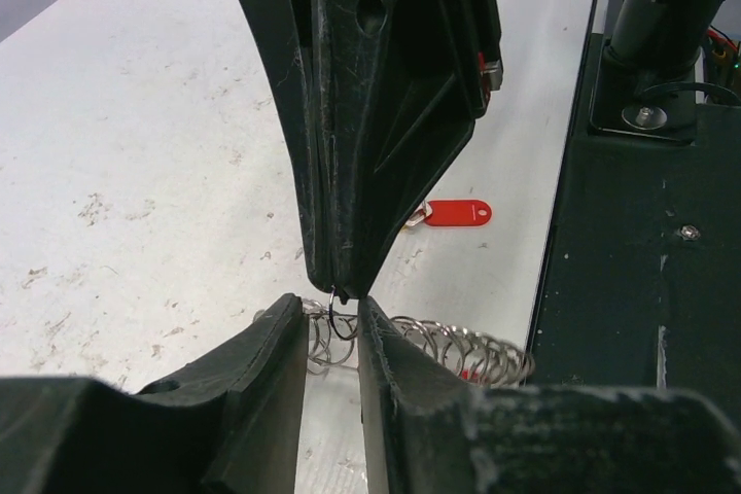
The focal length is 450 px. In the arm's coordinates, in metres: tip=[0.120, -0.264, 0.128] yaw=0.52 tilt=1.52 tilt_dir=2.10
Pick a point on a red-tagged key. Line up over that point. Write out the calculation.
Red-tagged key: at (460, 211)
Where the gripper would land: (329, 303)
Error right in the picture ≈ 0.070 m
Error up in the picture ≈ 0.135 m
Picture right, in the arm's axes = (cos(yaw), sin(yaw)) = (cos(0.52), sin(0.52)) = (0.868, 0.497)
Picture up, in the arm's axes = (-sin(yaw), cos(yaw)) = (-0.497, 0.868)
Move = error right · picture right + error up · picture up = 0.070 · (0.868, 0.497) + 0.135 · (-0.497, 0.868) = (-0.006, 0.152) m
Target = tip + move = (0.120, -0.264) + (-0.006, 0.152) = (0.114, -0.112) m
Distance to move = √((-0.006)² + 0.152²) = 0.152 m
Lined up before moving (within 0.02 m)? 0.152 ≥ 0.02, so no
